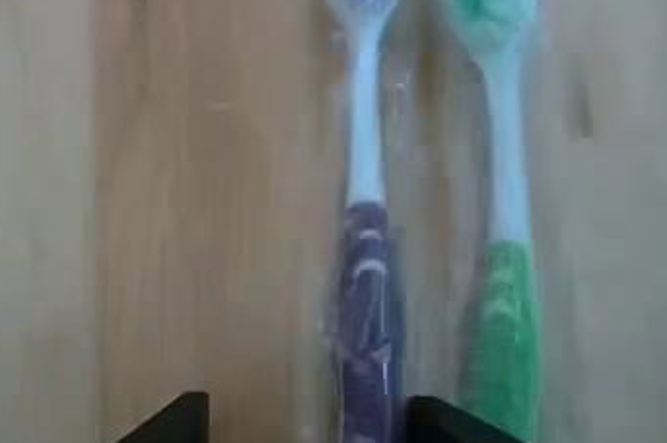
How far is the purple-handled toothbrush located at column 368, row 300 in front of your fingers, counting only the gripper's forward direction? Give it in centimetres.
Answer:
0.7
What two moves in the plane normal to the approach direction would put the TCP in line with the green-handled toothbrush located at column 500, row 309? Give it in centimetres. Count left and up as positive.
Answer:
(-3.3, 1.8)
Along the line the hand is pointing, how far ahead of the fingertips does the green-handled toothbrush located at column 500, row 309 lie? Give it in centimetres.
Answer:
0.7
